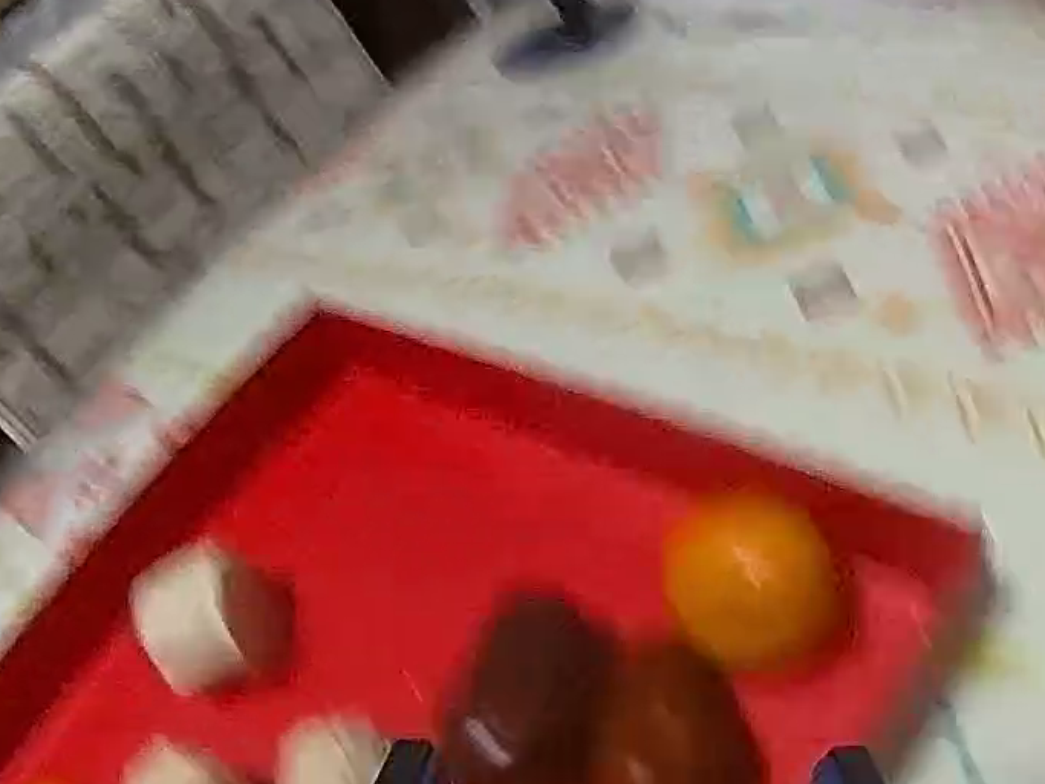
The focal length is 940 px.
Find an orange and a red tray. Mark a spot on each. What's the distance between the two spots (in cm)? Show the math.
Orange: at (753, 587), depth ≈ 18.0 cm
Red tray: at (404, 476), depth ≈ 27.5 cm
Difference in the image plane ≈ 9.4 cm
Depth difference = 27.5 - 18.0 = 9.5 cm
Total distance = √(difference in the image plane² + depth difference²) = √(9.4² + 9.5²) = 13.4 cm
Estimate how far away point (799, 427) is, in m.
0.244
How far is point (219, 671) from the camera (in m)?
0.229
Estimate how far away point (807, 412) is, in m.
0.246
